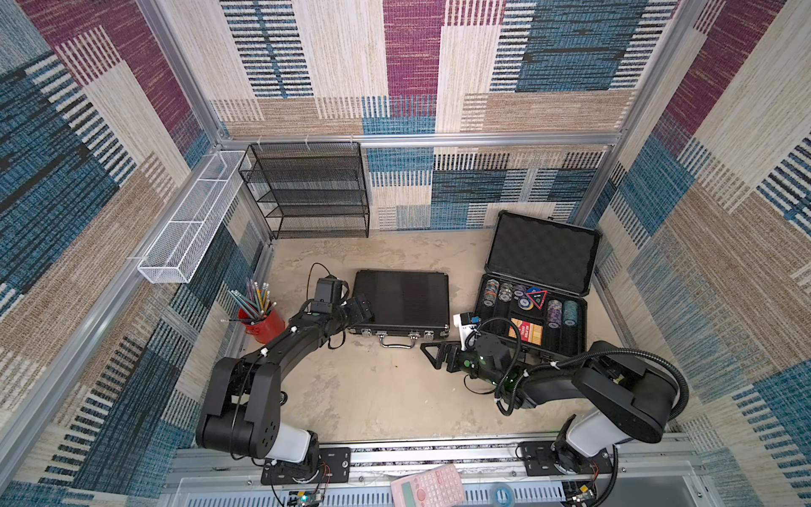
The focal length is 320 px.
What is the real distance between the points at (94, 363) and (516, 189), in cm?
119.0
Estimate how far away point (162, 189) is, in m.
0.75
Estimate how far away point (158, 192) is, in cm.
73.3
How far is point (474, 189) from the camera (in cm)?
113.3
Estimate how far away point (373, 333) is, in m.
0.93
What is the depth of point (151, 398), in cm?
70.5
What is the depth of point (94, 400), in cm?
57.6
